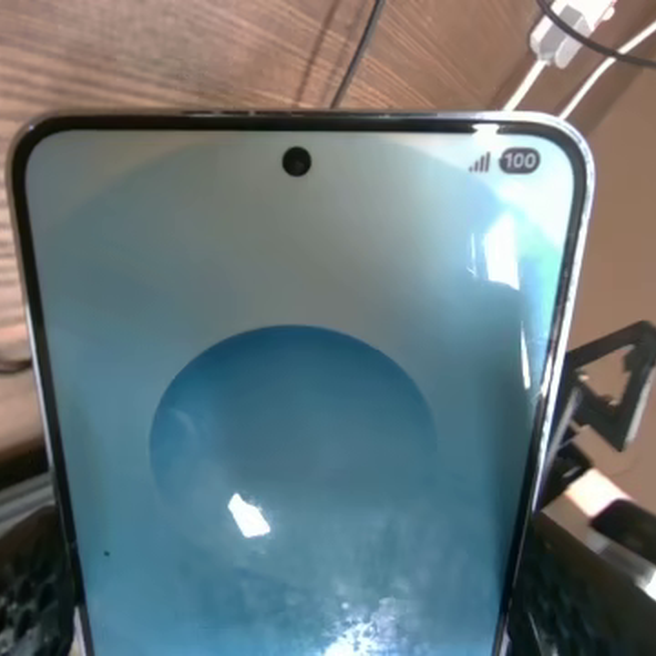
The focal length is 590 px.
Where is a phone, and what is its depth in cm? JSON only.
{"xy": [297, 270], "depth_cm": 8.3}
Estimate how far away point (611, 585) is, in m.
0.068
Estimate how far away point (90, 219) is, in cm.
8.1
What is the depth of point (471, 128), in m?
0.077
